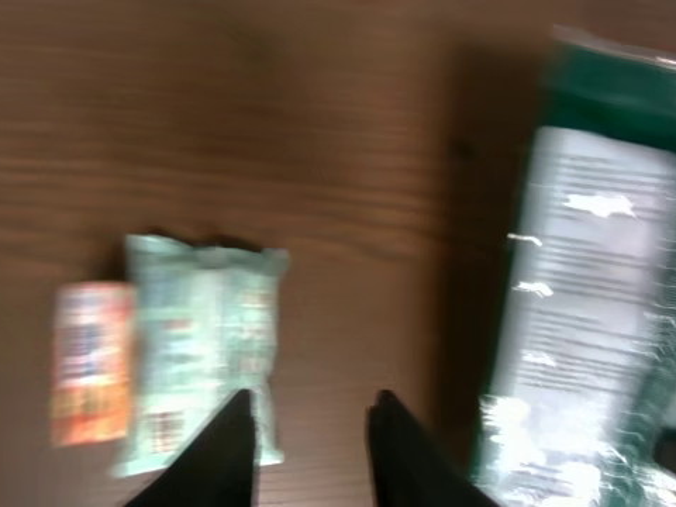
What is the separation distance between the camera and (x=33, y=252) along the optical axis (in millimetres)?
250

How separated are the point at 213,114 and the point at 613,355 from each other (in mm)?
259

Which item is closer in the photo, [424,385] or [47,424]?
[47,424]

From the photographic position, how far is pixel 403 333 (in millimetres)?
307

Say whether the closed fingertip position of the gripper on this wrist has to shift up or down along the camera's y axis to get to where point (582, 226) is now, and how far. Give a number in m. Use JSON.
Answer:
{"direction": "up", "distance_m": 0.047}

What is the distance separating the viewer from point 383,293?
1.005 feet

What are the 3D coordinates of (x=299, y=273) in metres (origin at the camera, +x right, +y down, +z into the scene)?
(-0.025, 0.013, 0.292)

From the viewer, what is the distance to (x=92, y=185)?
0.263m

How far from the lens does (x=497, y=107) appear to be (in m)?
0.347

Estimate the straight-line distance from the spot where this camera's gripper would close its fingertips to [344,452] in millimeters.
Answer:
214

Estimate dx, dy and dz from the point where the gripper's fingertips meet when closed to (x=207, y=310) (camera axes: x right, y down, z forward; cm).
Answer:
(-6.5, -0.3, 15.2)

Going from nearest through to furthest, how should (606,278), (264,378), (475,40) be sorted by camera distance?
(606,278) → (264,378) → (475,40)

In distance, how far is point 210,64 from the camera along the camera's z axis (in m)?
0.291

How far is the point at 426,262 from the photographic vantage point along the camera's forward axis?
0.317 metres

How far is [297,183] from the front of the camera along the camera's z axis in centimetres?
29.8

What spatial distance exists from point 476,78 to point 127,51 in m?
0.244

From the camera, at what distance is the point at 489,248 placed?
332 mm

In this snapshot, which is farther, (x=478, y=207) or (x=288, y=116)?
(x=478, y=207)

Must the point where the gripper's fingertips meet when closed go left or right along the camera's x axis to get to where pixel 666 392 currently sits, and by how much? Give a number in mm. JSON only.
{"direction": "right", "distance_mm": 160}

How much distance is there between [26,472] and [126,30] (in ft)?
0.877

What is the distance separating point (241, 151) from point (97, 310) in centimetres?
13.3

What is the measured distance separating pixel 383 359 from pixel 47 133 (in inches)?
9.85

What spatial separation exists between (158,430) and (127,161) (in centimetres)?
15.8

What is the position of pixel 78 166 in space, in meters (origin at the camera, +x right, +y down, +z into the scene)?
(-0.155, -0.052, 0.262)

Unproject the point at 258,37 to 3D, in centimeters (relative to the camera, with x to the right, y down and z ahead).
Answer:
(-5.4, -14.5, 30.2)

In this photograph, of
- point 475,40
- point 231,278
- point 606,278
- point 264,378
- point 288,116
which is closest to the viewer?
point 606,278

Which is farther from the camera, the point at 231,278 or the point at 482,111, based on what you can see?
the point at 482,111
